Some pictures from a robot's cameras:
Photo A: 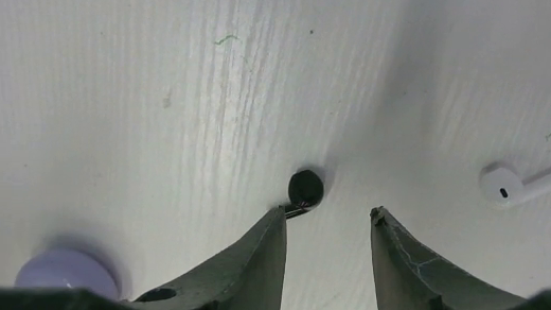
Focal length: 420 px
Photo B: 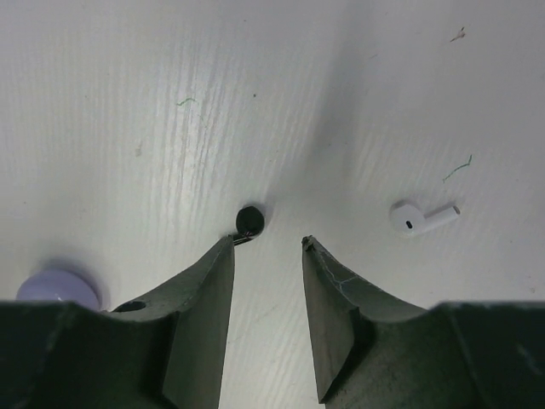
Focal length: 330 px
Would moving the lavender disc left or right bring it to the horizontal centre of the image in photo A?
Right.

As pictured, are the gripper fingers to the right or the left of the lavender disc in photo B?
Right.

